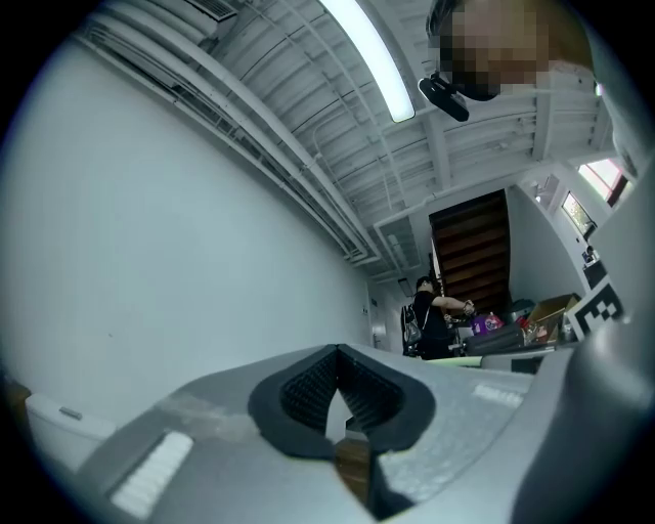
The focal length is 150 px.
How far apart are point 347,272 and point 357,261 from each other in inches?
11.63

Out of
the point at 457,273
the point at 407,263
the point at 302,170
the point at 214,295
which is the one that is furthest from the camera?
the point at 407,263

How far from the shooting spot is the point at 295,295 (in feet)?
4.151

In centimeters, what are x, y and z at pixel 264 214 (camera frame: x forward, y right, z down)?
(123.3, -56.6, -44.0)

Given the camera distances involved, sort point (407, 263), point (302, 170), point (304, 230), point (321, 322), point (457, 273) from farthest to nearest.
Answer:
point (407, 263), point (457, 273), point (304, 230), point (321, 322), point (302, 170)

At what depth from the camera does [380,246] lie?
95.07 inches

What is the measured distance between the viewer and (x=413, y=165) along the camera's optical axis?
1.412 m

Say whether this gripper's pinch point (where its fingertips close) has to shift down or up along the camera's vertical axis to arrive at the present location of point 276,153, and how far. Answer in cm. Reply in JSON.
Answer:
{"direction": "up", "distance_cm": 95.9}

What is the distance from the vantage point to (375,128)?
1139 millimetres

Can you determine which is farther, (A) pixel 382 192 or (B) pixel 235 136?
(A) pixel 382 192

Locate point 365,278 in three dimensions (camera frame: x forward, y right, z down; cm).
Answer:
(290.4, 67.8, 25.8)

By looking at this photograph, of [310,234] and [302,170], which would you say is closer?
[302,170]

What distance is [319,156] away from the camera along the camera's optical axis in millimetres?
1147

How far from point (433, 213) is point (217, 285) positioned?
7.667ft

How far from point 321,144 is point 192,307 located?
1684 mm

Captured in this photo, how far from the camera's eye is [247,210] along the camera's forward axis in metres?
1.078

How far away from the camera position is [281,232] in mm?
1356

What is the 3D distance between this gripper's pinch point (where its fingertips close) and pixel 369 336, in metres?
2.516

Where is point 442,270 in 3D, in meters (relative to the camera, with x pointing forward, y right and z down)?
(2.106, 1.754, 0.082)

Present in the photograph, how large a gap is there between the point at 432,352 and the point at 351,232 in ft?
5.393

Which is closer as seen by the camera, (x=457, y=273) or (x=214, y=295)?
(x=214, y=295)

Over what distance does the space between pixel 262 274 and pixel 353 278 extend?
1.614 m

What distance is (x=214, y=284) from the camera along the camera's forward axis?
74.0 centimetres

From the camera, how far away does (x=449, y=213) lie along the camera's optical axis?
1.684 meters

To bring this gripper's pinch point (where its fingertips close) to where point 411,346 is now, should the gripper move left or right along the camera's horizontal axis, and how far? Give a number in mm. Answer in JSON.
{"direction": "right", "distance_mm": 840}

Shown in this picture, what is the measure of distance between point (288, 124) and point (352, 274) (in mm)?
2115

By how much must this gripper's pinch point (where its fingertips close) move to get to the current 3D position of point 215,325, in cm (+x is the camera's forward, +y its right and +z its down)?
(56.2, -61.3, 26.6)
